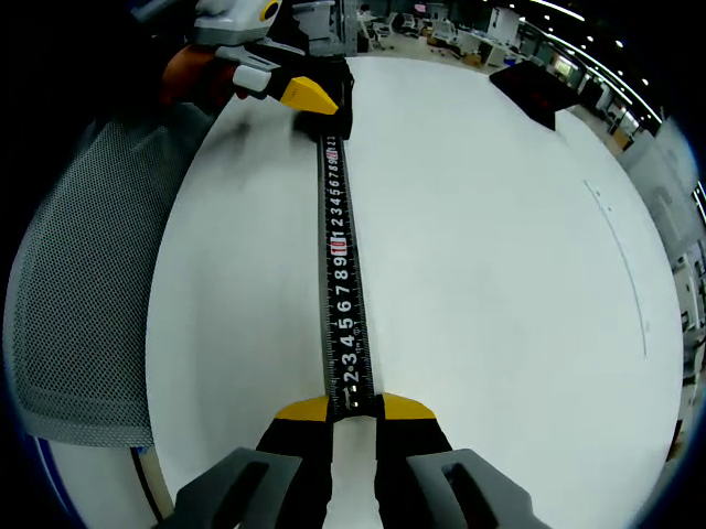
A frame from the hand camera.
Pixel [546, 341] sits 13 cm from the camera.
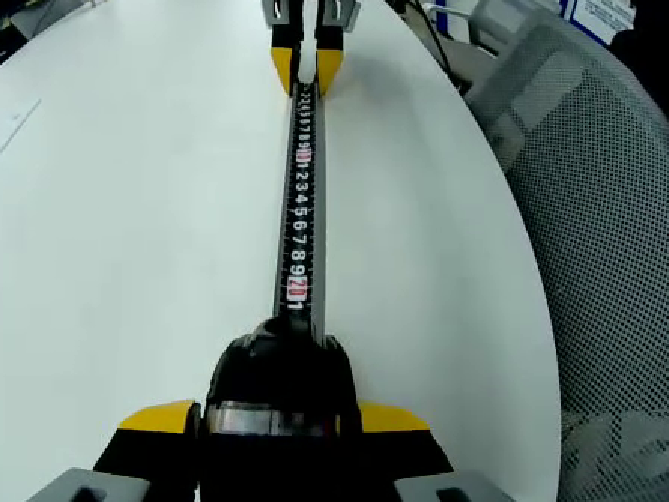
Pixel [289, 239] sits 19 cm from the camera.
